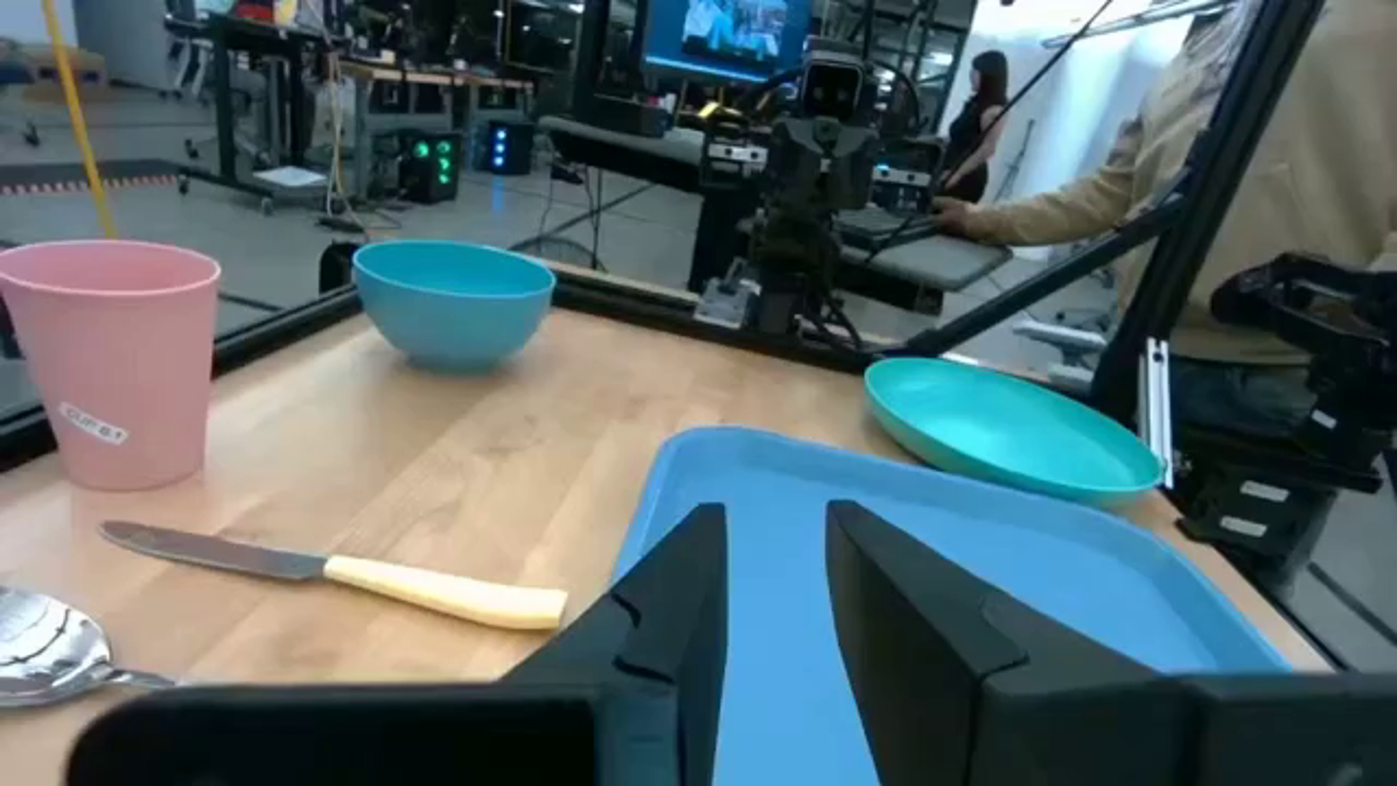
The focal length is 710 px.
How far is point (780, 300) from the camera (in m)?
0.736
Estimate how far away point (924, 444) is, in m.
0.570
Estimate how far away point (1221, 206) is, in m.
0.658
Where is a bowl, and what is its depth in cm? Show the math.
Location: (455, 295)
Edges: (360, 300), (545, 312)
Apparent size = sqrt((545 - 360)^2 + (312 - 300)^2) = 185 px
Physical size: about 13.3 cm
Depth = focal length * physical size / apparent size = 710 * 13.3 / 185 = 51.0 cm
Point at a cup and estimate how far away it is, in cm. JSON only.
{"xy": [110, 356], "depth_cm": 31.4}
